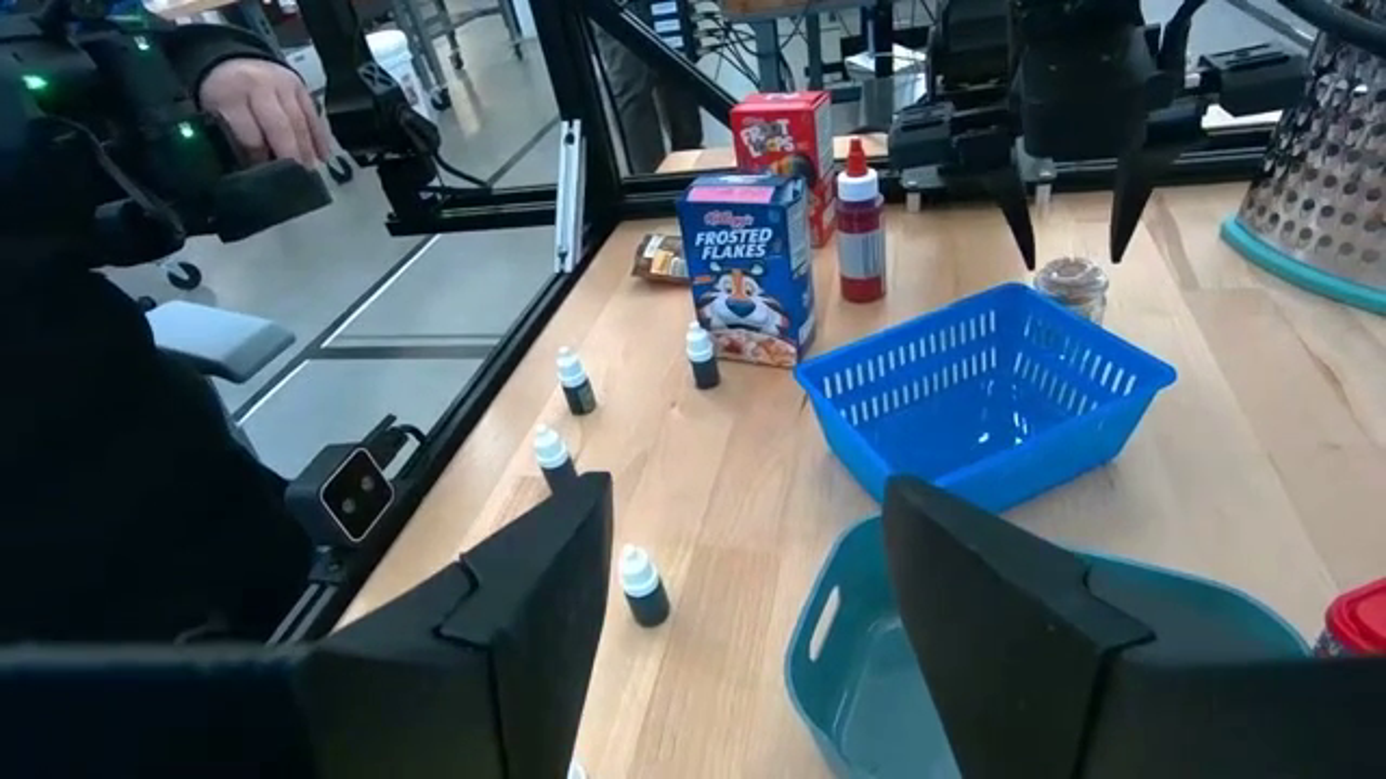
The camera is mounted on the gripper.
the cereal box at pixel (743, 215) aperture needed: 7.8 cm.
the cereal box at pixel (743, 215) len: 12.6 cm.
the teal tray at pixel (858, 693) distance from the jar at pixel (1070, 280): 27.1 cm.
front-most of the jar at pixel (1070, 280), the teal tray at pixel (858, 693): The teal tray.
